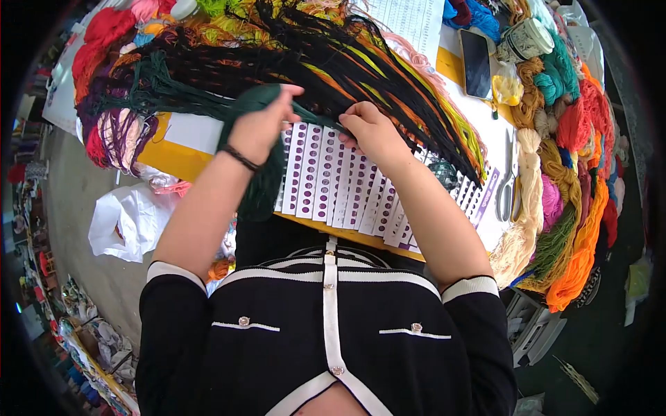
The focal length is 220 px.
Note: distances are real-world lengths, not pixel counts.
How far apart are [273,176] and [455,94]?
1.311ft

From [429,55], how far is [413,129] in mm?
187

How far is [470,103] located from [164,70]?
665 mm

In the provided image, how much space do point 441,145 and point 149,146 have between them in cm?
61.0

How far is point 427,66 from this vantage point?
32.6 cm

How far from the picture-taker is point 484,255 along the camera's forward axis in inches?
9.76

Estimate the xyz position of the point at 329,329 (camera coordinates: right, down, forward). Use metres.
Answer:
(0.000, 0.126, 0.202)

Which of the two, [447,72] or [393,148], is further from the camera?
[447,72]

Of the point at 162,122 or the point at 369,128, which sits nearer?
the point at 369,128

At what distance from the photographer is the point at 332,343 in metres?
0.189

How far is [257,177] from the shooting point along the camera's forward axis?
0.332 m

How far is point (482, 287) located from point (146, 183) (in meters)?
1.191

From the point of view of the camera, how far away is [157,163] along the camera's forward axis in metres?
0.352

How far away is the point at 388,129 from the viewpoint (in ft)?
0.904

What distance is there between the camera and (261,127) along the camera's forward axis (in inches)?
10.31

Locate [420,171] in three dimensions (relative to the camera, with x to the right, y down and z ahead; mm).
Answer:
(118, -49, 259)

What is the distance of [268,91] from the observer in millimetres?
258

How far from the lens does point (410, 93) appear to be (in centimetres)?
31.5

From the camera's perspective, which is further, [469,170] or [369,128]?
[469,170]

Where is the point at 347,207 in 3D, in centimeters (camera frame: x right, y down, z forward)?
(3.1, -0.4, 36.8)

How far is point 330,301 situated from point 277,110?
0.256 metres
